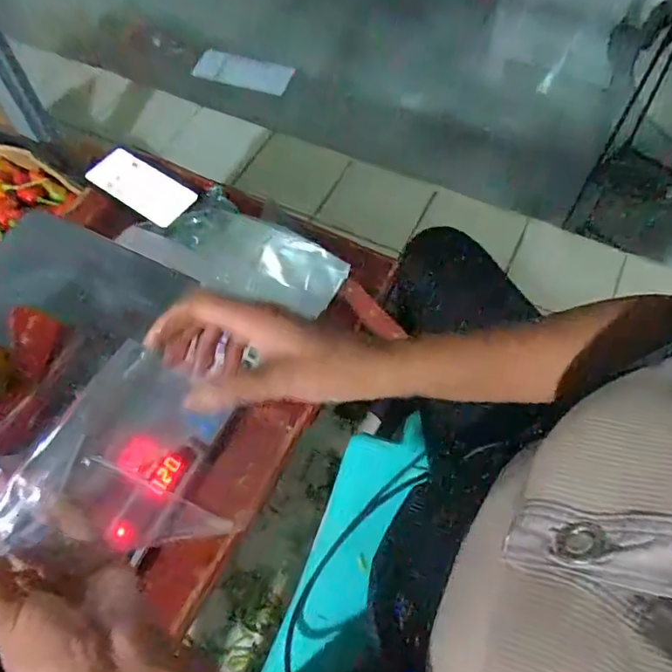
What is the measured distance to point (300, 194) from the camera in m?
1.16

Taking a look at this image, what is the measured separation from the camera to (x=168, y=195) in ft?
2.52

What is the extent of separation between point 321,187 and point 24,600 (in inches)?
38.37

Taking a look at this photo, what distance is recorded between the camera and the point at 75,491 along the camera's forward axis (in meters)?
0.49

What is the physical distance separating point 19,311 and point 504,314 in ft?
1.67

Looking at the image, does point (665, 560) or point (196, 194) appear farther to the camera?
point (196, 194)

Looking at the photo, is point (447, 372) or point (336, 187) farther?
point (336, 187)

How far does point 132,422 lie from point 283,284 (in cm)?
25.5

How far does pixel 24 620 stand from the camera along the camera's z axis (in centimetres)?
26.8

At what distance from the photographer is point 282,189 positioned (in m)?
1.16

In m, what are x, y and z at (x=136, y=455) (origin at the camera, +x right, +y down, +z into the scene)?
(-0.190, 0.113, 0.525)

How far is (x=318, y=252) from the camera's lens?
0.67 m

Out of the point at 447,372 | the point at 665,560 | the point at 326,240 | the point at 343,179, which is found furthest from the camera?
the point at 343,179

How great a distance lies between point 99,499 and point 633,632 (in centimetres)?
44.4

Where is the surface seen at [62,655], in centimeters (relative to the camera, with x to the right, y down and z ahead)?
(-12.8, 15.0, 25.7)

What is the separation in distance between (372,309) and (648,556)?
0.48 meters

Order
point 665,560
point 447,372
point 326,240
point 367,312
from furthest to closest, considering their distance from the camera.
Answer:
point 326,240 > point 367,312 > point 447,372 > point 665,560

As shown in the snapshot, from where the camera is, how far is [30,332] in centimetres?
50.7

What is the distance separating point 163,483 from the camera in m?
0.53

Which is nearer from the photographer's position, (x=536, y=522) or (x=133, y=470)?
(x=536, y=522)

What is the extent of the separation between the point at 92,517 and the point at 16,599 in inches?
8.93

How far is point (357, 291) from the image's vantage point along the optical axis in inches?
26.54

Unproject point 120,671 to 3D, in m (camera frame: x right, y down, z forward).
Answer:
(-0.102, 0.158, 0.259)
